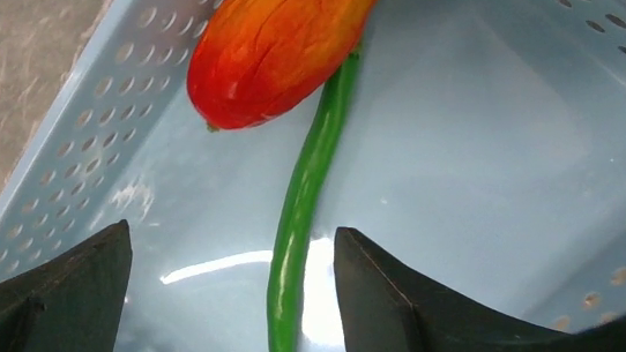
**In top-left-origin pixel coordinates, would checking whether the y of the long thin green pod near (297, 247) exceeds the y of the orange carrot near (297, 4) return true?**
yes

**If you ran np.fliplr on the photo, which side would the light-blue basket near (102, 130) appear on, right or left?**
right

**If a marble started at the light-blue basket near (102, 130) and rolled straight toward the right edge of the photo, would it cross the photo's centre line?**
yes

